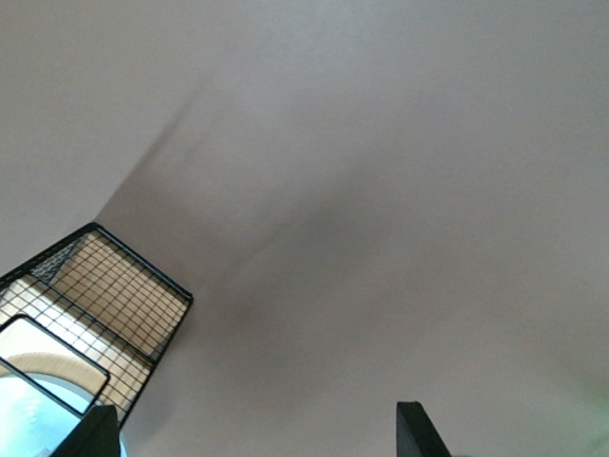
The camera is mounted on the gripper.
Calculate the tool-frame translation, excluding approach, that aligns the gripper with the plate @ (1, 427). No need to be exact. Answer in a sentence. The alignment correction needed for the plate @ (1, 427) in the end effector's frame is 28 cm left and 17 cm down.
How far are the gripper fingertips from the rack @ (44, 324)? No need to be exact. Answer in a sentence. From the end effector fingertips to the rack @ (44, 324) it is 34 cm.
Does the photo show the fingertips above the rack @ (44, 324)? No.
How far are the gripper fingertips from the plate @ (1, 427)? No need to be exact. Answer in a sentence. From the end effector fingertips to the plate @ (1, 427) it is 44 cm.
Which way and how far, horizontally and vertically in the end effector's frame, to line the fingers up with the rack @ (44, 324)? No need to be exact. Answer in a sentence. To line the gripper up with the rack @ (44, 324) in its own frame, it should move 21 cm left and 5 cm down.
